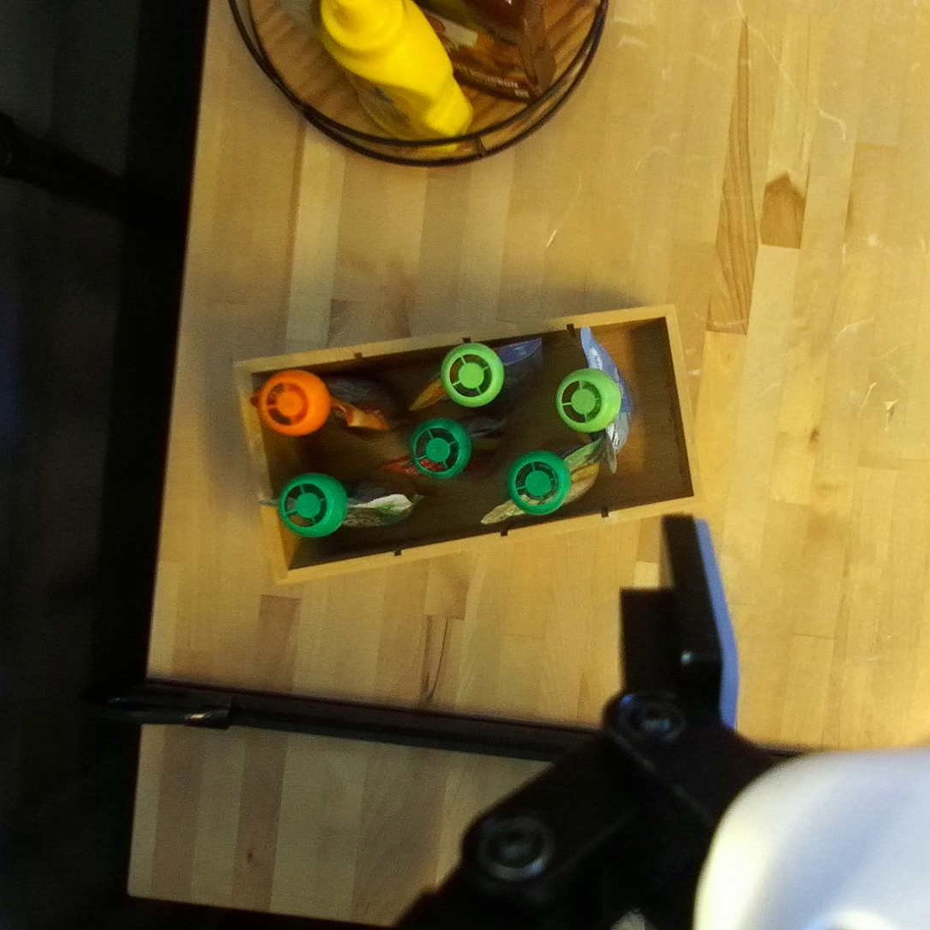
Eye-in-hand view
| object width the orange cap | 0.035 metres |
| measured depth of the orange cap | 0.446 metres |
